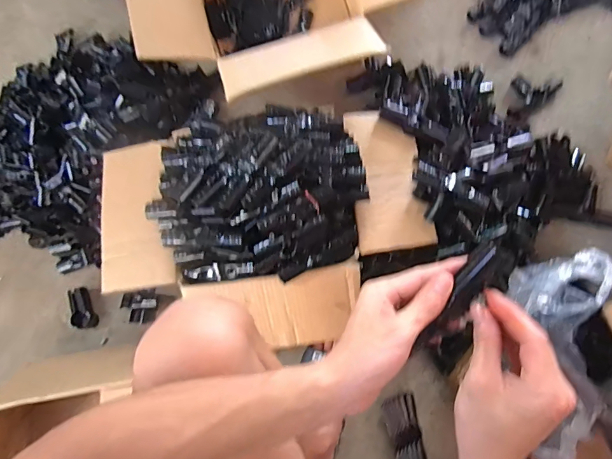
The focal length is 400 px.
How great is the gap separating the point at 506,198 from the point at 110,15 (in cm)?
102.6

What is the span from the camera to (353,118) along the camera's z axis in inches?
27.89

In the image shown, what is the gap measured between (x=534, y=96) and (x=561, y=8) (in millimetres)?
277

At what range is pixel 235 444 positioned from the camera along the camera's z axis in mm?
313

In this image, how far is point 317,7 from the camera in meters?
0.928

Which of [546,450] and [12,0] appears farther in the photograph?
[12,0]

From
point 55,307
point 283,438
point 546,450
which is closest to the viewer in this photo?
point 283,438

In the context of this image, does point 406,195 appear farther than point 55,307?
No

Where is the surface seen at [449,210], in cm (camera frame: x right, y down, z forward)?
(24.3, -3.2, 64.4)

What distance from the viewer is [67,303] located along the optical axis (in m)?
0.848

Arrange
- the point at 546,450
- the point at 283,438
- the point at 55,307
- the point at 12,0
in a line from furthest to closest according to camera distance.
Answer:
the point at 12,0 → the point at 55,307 → the point at 546,450 → the point at 283,438

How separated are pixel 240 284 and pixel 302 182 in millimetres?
204

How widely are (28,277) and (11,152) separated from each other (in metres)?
0.252

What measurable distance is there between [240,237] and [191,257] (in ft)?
0.320

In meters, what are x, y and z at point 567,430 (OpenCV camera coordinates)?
(0.409, 0.313, 0.567)

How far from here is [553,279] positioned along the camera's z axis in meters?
0.645

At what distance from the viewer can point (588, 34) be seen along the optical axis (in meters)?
0.886

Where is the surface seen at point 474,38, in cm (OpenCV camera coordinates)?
(40.2, -45.1, 91.5)

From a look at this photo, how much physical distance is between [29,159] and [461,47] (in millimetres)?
940

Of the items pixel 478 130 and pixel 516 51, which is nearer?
pixel 478 130

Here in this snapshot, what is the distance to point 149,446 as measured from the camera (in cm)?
30.6

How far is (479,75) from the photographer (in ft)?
2.534

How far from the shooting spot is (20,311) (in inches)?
34.41
